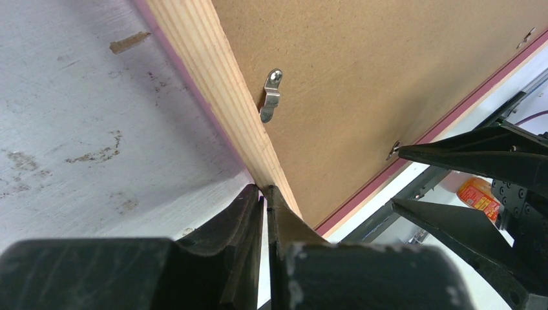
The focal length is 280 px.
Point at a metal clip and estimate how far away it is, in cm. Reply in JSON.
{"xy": [274, 75], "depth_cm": 11.7}
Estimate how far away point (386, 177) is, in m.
0.27
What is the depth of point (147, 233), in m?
0.14
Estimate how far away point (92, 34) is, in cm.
7.7
